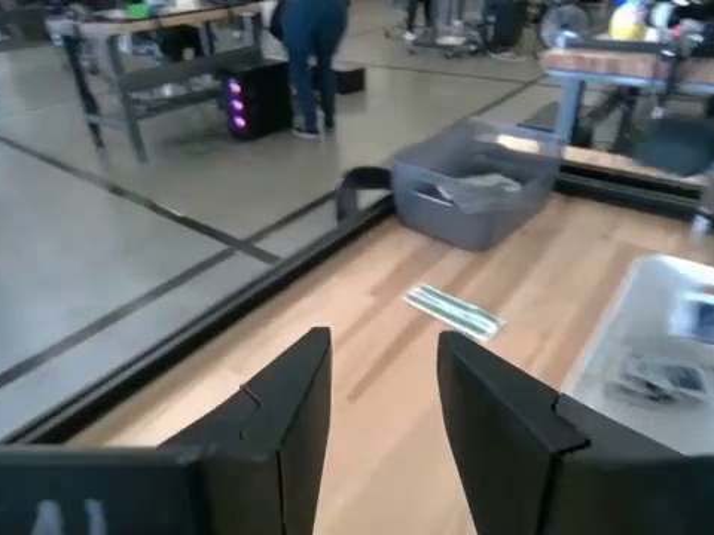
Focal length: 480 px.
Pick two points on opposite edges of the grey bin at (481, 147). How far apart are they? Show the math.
Physical span ≈ 19.0 cm
Edge pixels: (393, 167), (546, 199)
Span in pixels = √((546 − 393)² + (199 − 167)²) = 156 px
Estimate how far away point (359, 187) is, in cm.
62.5
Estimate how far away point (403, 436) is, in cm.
33.0
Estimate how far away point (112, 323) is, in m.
1.855
